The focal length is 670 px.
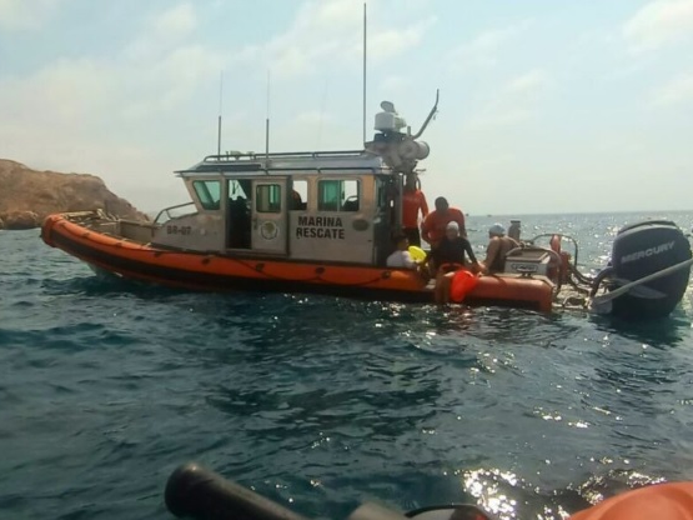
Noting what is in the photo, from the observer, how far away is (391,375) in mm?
6495

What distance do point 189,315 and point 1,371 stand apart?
3309 mm

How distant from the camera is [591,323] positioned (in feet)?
32.1

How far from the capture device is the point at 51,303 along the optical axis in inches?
417

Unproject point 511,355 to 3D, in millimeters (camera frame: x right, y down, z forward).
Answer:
(1820, 1057, 7507)

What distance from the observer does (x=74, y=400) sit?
5.46 meters

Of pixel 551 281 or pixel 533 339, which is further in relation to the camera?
pixel 551 281

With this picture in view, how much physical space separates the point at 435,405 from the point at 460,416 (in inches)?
12.5

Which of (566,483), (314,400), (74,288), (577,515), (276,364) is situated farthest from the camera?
(74,288)

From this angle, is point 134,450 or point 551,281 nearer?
point 134,450

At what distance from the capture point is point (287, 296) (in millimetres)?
10869

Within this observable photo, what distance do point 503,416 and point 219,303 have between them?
6006 millimetres

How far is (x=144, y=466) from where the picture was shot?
4.15 metres

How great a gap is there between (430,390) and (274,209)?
20.6 ft

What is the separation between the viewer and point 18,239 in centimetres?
3451

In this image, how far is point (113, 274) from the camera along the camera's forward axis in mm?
12331

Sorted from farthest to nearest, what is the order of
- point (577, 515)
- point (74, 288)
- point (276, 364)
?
point (74, 288) > point (276, 364) > point (577, 515)

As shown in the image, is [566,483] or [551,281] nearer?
[566,483]

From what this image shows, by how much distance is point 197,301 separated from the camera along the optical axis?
10.5 meters

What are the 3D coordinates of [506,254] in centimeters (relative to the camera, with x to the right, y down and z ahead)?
(276, -10, 1173)

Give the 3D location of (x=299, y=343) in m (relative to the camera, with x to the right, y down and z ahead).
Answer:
(-0.55, 0.96, 7.78)

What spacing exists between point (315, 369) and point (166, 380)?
1437 millimetres

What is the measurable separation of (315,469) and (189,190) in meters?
8.67
